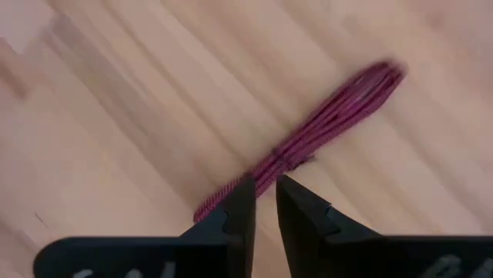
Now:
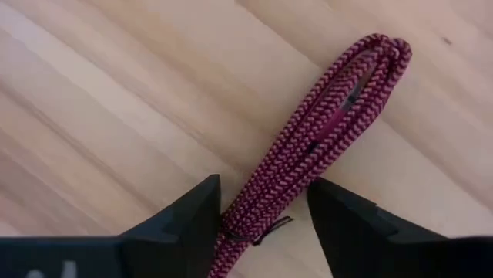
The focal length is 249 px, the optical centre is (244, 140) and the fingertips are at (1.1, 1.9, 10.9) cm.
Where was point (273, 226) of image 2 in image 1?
[305, 159]
